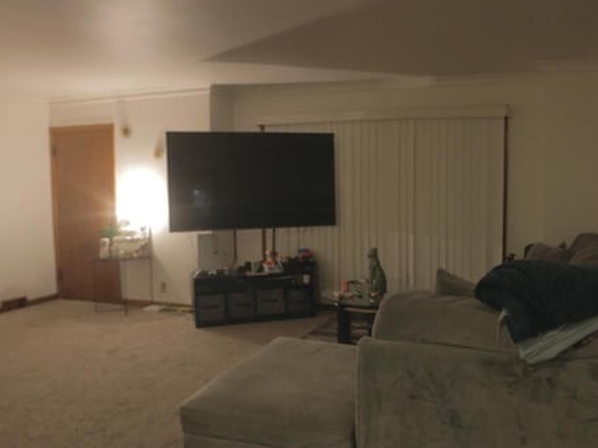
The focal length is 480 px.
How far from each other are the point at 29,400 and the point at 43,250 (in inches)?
122

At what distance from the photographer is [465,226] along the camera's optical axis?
14.7ft

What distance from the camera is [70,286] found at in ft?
19.5

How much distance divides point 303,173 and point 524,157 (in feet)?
6.85

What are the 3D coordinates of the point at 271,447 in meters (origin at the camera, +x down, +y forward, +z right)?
(0.87, 1.87, -0.10)

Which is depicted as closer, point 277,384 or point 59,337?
point 277,384

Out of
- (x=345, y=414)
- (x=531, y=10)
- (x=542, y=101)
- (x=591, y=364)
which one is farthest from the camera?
(x=542, y=101)

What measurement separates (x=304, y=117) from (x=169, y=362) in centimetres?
272

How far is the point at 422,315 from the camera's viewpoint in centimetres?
166

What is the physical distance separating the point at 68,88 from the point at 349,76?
2838 millimetres

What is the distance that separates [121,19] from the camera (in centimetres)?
290

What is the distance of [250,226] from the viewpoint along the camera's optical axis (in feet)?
15.2

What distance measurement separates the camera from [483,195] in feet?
14.4

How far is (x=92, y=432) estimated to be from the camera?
273cm

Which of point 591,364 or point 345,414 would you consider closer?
point 591,364

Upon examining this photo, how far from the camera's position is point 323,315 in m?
4.83

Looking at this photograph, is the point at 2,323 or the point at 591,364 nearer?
the point at 591,364

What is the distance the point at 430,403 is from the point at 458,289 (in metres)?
0.59

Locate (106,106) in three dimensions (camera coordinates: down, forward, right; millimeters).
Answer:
(-1281, 5531, -2078)

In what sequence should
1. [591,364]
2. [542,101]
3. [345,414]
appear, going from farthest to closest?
[542,101] > [345,414] > [591,364]

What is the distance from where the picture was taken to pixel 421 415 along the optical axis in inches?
63.2

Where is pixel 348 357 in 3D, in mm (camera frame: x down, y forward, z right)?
(666, 2361, 249)

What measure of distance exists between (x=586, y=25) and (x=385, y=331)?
2483mm
